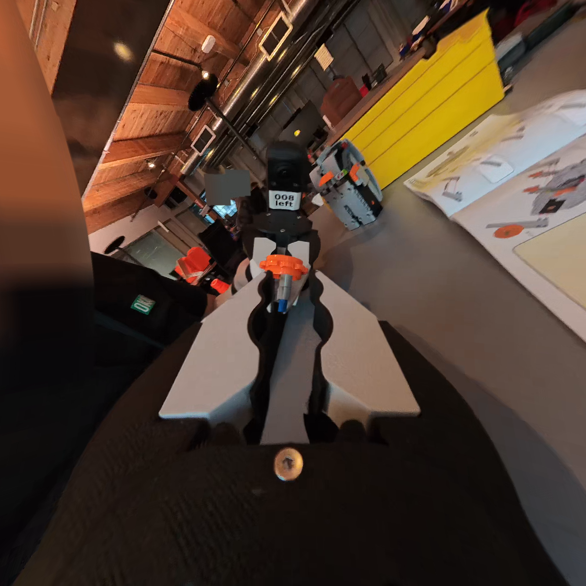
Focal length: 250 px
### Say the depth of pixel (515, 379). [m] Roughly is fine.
I'd estimate 0.12 m.

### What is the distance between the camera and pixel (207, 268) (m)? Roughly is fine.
2.92 m, roughly.

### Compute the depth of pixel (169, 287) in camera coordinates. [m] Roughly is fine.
Estimated at 0.44 m.

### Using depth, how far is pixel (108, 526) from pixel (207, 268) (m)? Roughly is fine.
Best guess: 3.05 m.

